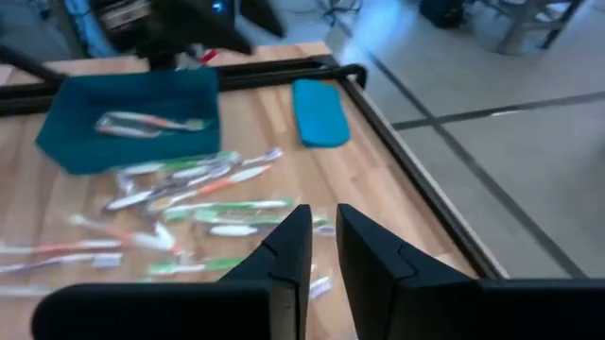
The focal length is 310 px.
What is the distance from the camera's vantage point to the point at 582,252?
1.461 metres

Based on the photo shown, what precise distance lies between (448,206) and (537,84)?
279.0cm

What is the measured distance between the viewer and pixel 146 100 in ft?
1.916

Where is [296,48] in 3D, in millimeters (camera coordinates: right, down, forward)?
(-12, -303, 775)

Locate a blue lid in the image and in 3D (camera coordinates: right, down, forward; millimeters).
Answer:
(319, 111), at (38, -113, 613)

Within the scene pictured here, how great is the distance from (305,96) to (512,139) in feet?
6.396

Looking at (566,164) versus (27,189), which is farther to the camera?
(566,164)

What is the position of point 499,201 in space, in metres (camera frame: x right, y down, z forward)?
(1.061, 0.175, 1.635)

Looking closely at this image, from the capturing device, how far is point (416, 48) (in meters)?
2.802

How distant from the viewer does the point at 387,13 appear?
3.330 metres

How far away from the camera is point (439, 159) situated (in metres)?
1.819

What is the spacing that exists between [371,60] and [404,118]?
75.6 centimetres

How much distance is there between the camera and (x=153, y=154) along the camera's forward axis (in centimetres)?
46.9

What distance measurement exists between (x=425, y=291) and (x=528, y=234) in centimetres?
185.6

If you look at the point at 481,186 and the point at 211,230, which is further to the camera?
the point at 481,186

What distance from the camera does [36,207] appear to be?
0.424 metres

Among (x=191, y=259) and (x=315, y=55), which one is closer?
(x=191, y=259)

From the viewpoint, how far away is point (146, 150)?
460 mm
